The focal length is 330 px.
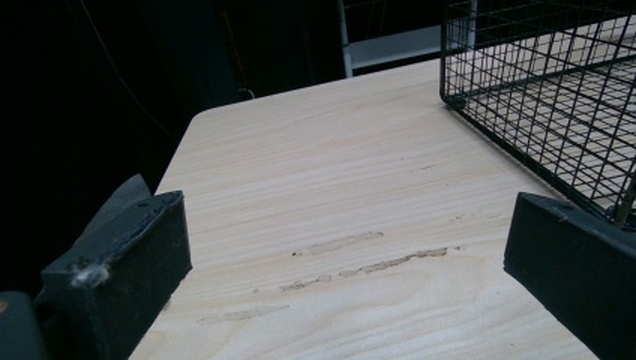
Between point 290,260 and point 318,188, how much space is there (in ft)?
0.248

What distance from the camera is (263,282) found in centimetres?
18.9

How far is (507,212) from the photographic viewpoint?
199mm

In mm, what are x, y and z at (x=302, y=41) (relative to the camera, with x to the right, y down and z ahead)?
(-82, -713, 1665)

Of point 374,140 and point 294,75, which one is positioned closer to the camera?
point 374,140

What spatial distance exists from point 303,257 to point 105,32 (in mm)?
1282

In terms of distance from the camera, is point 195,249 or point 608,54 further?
point 608,54

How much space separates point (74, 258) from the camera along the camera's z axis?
5.7 cm

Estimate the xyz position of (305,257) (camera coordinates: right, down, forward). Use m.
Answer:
(-0.008, 0.047, 0.199)

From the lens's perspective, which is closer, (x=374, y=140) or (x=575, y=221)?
(x=575, y=221)

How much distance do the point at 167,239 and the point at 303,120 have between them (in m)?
0.316

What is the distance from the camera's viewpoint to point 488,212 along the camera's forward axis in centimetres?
20.1

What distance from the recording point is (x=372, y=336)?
0.490 feet

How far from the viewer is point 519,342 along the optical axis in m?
0.135

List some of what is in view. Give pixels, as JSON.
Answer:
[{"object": "basket", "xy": [557, 98]}]

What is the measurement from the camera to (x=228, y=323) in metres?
0.170

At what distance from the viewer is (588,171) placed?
213mm

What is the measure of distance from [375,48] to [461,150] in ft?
4.509
